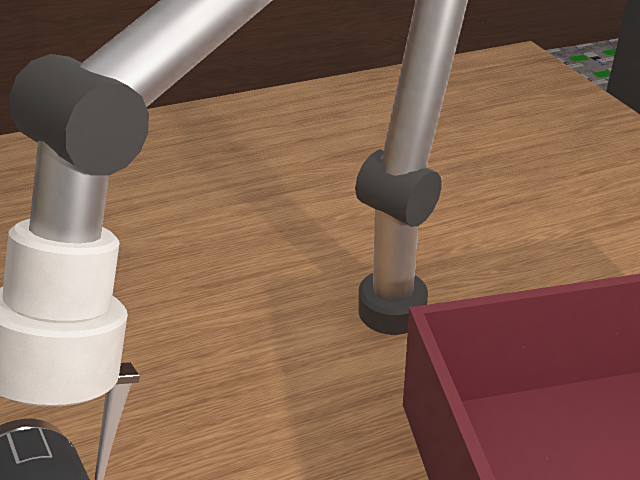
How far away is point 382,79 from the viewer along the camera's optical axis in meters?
1.199

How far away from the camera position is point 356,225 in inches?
35.01

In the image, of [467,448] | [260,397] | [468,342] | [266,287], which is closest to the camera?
[467,448]

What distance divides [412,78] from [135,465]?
398mm

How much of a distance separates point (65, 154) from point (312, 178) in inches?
23.31

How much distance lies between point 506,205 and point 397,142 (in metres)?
0.324

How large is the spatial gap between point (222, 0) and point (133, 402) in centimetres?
39.8

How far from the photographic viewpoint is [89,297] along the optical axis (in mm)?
427

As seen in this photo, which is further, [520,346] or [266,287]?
[266,287]

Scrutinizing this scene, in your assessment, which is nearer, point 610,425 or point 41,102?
point 41,102

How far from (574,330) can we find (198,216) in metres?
0.469

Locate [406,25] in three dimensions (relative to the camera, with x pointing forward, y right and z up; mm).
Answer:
(2924, 340, 843)

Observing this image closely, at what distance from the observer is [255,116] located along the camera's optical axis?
3.643 feet

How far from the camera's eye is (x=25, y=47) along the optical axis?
8.321ft

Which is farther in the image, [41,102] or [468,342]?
[468,342]

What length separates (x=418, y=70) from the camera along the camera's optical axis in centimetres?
60.8

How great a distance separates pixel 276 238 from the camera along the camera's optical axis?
0.873 meters

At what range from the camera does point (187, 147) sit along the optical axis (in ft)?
3.422

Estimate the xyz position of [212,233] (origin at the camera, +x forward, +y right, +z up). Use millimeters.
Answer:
(883, -128, 8)

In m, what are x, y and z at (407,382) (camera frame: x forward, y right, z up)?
(0.641, 0.075, -0.123)

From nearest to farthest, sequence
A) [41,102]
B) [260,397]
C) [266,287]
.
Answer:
[41,102] < [260,397] < [266,287]

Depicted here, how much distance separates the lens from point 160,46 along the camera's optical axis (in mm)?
418

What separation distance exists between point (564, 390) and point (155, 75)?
46.8cm
